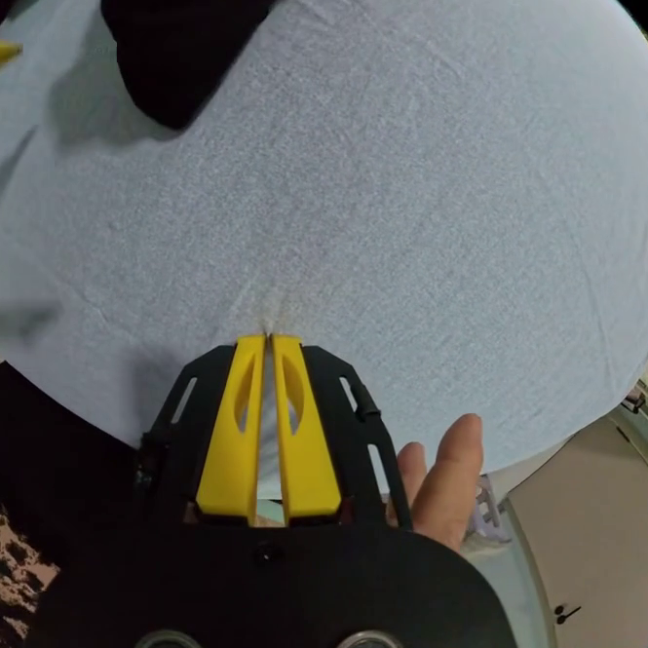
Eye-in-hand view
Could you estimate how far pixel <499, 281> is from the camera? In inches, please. 7.5 in or so.
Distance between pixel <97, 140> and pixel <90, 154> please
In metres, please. Approximately 0.012 m.
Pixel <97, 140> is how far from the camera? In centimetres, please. 12.8 cm or so.
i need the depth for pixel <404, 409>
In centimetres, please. Looks like 23.0 cm.
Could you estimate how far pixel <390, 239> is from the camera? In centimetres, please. That's 17.3 cm.
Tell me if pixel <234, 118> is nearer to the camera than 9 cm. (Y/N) N
